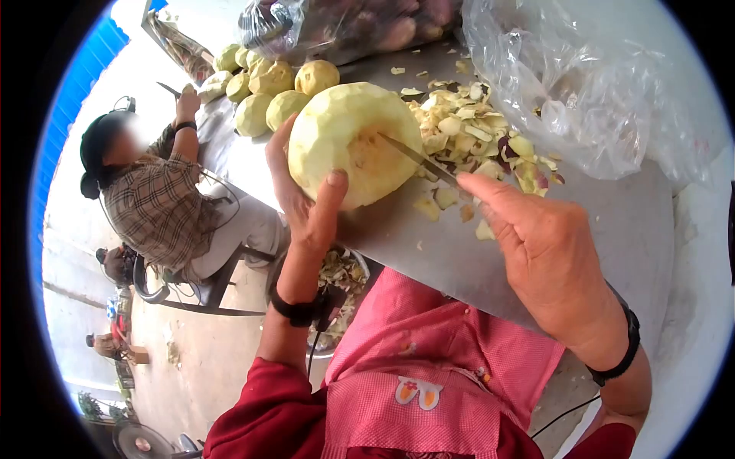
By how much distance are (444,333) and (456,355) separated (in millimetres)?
49

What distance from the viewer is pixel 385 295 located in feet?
1.424

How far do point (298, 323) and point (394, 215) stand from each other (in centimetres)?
18.5

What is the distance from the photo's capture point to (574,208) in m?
0.107

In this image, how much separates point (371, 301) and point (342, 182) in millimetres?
309

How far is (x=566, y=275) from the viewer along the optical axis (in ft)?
0.332

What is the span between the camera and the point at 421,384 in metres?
0.268

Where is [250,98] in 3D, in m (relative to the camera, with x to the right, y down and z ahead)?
(-0.273, -0.269, 0.349)

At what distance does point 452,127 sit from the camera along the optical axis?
250 millimetres

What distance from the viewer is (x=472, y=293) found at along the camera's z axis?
0.727ft

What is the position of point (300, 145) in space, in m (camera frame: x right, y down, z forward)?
(-0.072, -0.072, 0.173)

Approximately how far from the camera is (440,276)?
235mm

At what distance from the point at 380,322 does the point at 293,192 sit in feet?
0.993

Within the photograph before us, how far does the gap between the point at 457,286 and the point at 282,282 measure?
19.8 centimetres

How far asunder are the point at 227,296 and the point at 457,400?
1.585 meters

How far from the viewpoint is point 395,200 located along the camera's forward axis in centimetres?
28.0

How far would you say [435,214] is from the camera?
255 mm

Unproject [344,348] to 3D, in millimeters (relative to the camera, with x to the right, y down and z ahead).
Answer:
(-87, 223, 418)
